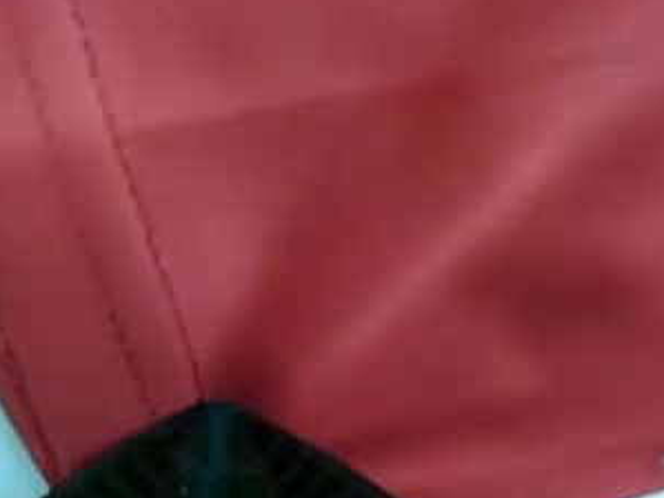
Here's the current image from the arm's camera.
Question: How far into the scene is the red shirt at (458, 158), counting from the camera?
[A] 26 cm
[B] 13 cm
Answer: [B] 13 cm

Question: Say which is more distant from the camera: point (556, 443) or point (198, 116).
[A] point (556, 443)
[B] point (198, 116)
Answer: [A] point (556, 443)

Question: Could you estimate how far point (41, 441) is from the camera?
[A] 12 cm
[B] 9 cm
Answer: [A] 12 cm

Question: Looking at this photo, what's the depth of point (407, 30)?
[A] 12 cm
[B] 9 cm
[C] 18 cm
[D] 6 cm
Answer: [A] 12 cm

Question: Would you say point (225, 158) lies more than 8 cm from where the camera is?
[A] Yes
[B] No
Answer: [A] Yes

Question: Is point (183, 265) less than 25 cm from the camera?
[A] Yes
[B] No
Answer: [A] Yes

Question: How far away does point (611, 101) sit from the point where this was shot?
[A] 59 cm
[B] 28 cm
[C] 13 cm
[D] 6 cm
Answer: [C] 13 cm

